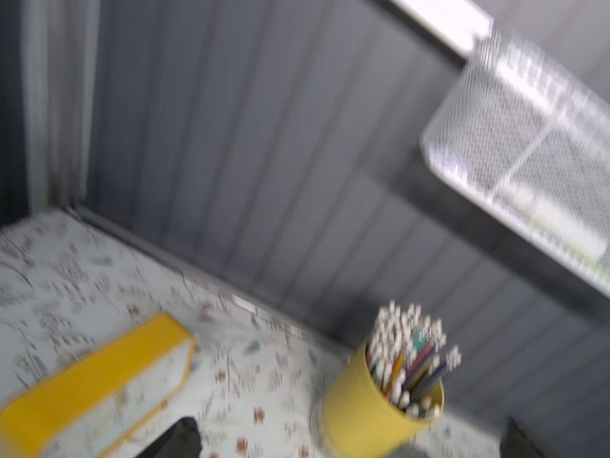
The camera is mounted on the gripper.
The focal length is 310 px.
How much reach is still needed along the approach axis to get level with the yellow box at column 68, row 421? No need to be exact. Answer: Along where the gripper points, the separation between its tips and the yellow box at column 68, row 421 is 0.09 metres.
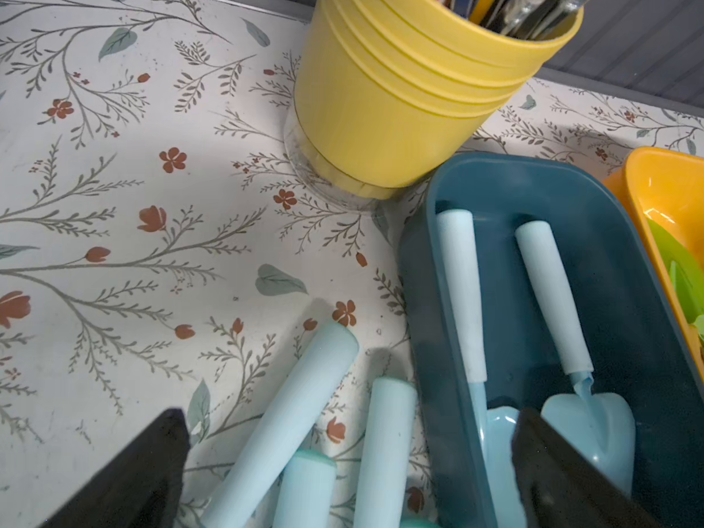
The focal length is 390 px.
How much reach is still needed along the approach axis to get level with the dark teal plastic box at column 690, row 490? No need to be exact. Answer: Along where the gripper points, the separation between its tips and the dark teal plastic box at column 690, row 490 is 0.06 metres.
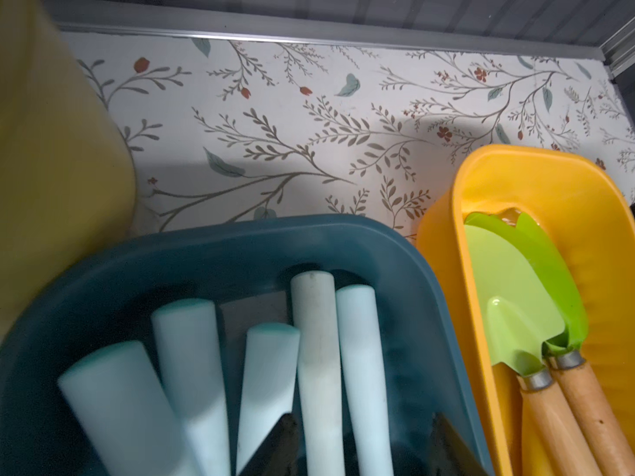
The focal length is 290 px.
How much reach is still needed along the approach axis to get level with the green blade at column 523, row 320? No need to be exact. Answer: Along where the gripper points, the separation between its tips and the green blade at column 523, row 320 is 0.09 metres.
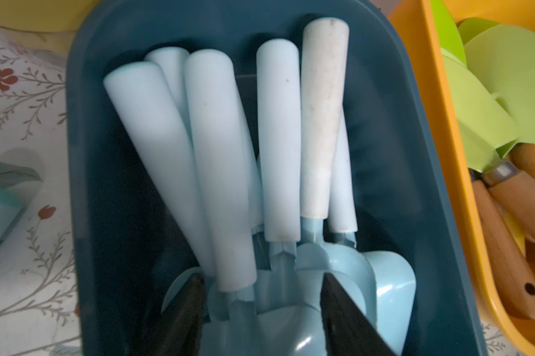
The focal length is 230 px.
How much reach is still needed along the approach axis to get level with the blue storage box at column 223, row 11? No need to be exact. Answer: Along where the gripper points, the separation between its tips and the blue storage box at column 223, row 11 is 0.08 metres.
